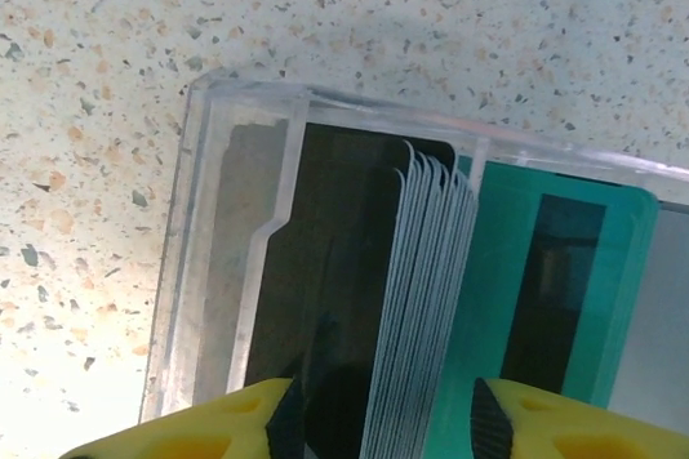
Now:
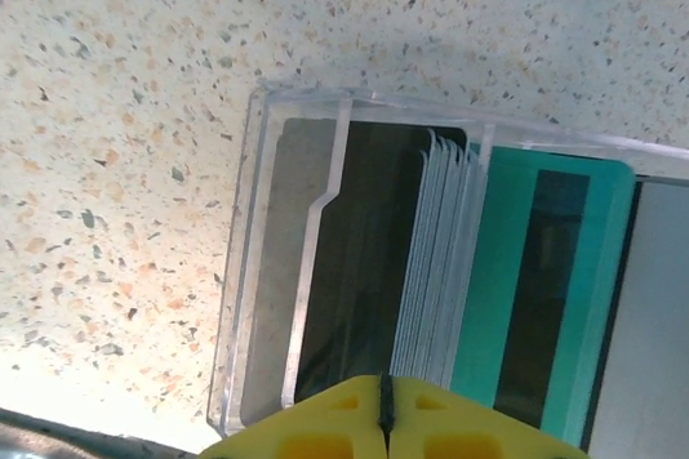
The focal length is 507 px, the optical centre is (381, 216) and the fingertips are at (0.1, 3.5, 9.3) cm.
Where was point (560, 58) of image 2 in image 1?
[578, 56]
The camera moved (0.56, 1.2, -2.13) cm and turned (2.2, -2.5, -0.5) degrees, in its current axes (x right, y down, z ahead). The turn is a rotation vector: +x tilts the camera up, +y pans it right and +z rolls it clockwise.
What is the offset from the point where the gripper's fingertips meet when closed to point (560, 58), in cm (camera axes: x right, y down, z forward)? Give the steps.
In image 1: (578, 56)
Lens distortion: small
With the camera's turn undone = (578, 56) rotated by (-2.2, 2.5, 0.5) degrees = (603, 76)
Parallax in x = 603 - 560 = 43 px
Pixels from centre = 603 - 381 = 222 px
Depth = (focal length · move right - pixels from centre · move ahead) / parallax = (507 · 0.56 - 222 · (-2.13)) / 43 = (283.92 - (-472.86)) / 43 = 756.78 / 43 = 17.6 cm
Right of the camera = (x - centre x) · depth / focal length = (560 - 381) · 17.6 / 507 = 6.2 cm
Down from the camera = (y - centre y) · depth / focal length = (58 - 216) · 17.6 / 507 = -5.5 cm
Offset = (right, down, depth) - fingertips = (6.2, -5.5, 17.6) - (0.1, 3.5, 9.3) = (6.1, -9.0, 8.3) cm
Between the fingers? no
